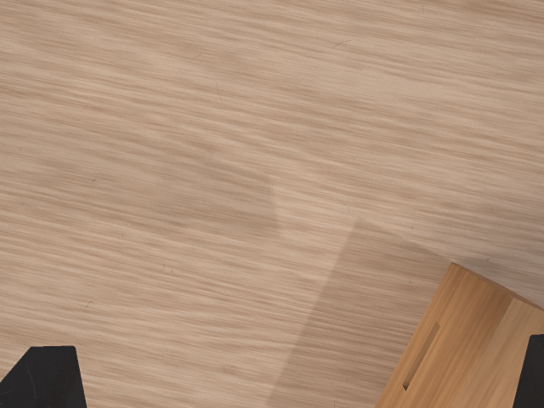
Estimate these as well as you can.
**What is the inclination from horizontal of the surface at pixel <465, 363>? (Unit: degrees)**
90

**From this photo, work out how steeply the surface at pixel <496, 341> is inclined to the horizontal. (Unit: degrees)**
0

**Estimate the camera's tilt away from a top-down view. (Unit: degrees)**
6

